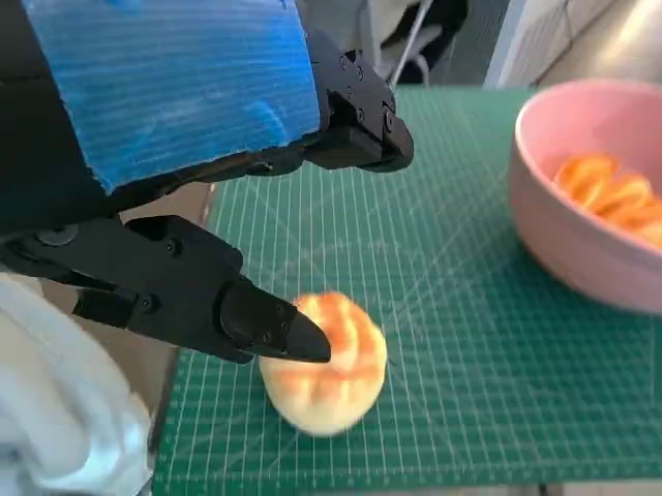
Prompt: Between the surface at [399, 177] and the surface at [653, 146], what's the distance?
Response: 19.5 centimeters

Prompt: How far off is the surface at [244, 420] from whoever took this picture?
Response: 22.9 centimeters

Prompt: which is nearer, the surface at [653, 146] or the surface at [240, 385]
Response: the surface at [240, 385]

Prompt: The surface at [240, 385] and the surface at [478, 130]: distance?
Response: 35.5 centimeters

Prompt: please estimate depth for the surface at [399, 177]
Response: 37.8 centimeters

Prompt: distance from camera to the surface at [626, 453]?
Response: 22.4 centimeters

